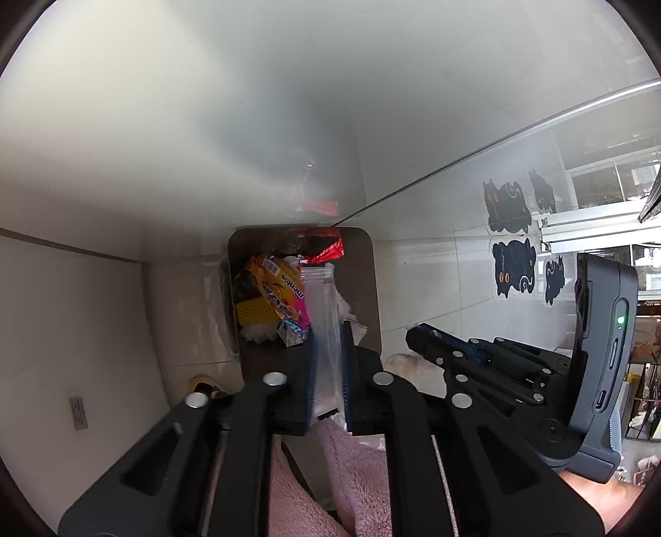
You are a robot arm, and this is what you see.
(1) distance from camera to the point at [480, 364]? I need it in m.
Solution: 0.142 meters
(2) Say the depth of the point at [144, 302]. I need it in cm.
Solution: 45.9 centimeters
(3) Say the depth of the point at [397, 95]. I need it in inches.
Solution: 3.1 inches
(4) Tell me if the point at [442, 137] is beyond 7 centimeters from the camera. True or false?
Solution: True
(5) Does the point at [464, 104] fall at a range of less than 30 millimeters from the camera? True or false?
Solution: False
